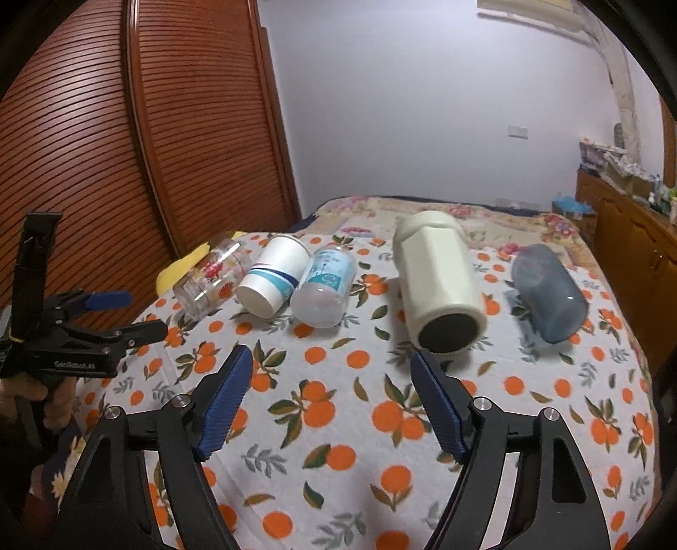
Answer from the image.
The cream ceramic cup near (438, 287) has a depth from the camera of 19.4 centimetres.
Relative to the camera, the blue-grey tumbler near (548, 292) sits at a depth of 19.0 centimetres.
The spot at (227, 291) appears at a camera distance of 32.9 centimetres.
